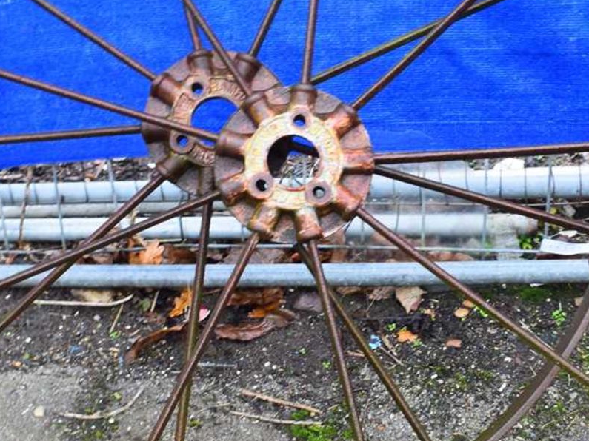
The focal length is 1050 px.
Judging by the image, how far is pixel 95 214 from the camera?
2.80 m

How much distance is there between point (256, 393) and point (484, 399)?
0.50m

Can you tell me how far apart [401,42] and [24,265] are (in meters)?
1.23

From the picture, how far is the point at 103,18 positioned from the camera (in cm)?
228

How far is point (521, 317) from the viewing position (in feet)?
8.51

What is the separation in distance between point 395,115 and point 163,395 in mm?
833

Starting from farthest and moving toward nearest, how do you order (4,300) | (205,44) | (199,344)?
(4,300) > (205,44) > (199,344)

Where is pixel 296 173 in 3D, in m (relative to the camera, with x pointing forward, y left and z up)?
(2.89, 0.00, 0.13)

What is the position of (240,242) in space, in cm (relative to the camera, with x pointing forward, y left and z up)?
(276, 14, -6)

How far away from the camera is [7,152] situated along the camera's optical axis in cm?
241

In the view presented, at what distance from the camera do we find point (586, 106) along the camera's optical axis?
2.43 metres

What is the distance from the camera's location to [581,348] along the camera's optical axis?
8.19ft

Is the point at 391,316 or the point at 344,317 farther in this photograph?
the point at 391,316

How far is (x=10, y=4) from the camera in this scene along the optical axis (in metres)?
2.24

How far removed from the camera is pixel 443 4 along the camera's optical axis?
2319mm

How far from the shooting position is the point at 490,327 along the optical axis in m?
2.56

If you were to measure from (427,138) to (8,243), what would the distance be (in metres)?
1.16

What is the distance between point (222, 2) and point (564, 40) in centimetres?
76

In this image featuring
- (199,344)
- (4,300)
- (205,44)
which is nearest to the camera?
(199,344)

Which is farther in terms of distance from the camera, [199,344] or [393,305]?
[393,305]

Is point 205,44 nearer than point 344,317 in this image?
No

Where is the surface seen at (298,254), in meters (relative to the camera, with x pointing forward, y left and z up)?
(2.76, -0.01, -0.09)

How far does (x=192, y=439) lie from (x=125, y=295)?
0.52m
